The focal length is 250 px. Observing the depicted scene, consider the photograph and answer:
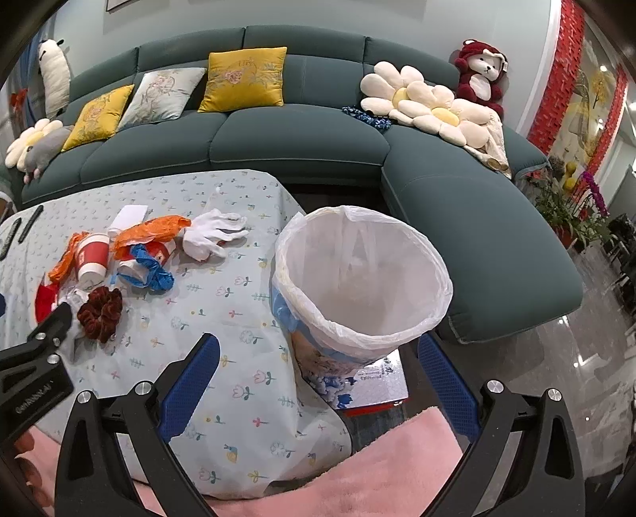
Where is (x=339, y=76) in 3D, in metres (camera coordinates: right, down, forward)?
(0.109, -1.060, 1.070)

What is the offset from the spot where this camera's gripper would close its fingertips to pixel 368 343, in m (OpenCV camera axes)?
(0.052, 0.047, 0.129)

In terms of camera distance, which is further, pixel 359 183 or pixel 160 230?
pixel 359 183

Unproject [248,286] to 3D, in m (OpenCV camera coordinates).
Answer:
(-0.096, 0.025, 0.321)

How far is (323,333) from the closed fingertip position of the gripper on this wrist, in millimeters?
144

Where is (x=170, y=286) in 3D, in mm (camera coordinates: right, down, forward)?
(-206, 26, 296)

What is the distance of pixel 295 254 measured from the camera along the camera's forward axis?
384mm

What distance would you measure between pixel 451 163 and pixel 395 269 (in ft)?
2.119

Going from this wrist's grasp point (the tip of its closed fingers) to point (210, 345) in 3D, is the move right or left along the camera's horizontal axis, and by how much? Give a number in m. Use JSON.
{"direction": "left", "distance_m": 0.051}

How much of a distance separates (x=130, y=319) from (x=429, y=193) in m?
0.767

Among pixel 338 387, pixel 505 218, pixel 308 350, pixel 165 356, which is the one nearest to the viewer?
pixel 165 356

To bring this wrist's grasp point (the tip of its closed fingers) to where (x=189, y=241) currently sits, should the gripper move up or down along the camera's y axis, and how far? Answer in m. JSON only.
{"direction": "up", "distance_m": 0.073}

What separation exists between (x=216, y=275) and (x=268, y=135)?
69.3 centimetres

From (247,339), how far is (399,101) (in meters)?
1.402

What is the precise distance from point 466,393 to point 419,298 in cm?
34.3

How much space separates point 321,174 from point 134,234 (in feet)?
2.514

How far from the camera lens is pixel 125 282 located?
293 mm

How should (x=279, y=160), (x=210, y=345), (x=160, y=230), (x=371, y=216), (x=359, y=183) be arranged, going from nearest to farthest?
1. (x=210, y=345)
2. (x=160, y=230)
3. (x=371, y=216)
4. (x=279, y=160)
5. (x=359, y=183)

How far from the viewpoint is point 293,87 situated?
41.34 inches

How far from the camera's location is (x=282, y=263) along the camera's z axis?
31.0 cm

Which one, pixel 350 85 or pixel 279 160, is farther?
pixel 350 85

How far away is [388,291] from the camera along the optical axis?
480 millimetres

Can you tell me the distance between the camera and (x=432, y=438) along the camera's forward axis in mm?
202

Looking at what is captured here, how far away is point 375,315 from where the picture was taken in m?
0.515

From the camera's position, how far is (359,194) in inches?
50.13

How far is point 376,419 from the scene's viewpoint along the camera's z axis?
23.67 inches

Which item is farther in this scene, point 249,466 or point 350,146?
point 350,146
